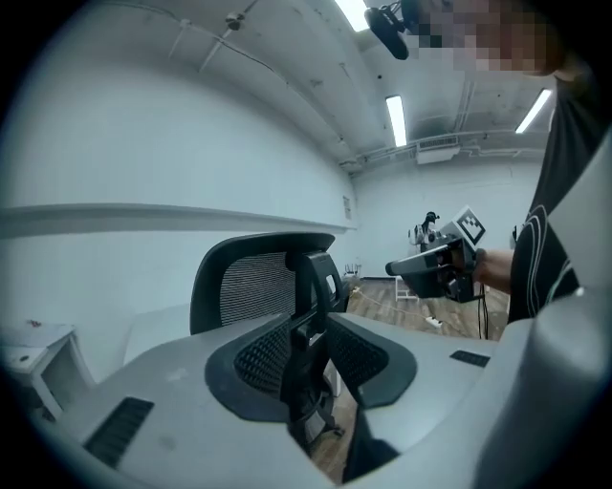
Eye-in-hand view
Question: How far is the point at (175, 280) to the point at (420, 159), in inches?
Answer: Close to 166.8 inches.

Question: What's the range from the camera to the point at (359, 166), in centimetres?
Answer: 319.3 centimetres.

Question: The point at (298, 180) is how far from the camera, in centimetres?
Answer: It's roughly 186.6 centimetres from the lens.

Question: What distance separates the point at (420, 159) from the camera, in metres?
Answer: Approximately 2.369 metres.

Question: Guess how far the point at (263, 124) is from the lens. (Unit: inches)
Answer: Depth: 55.0 inches.

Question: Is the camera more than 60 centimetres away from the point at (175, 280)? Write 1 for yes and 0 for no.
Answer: 1

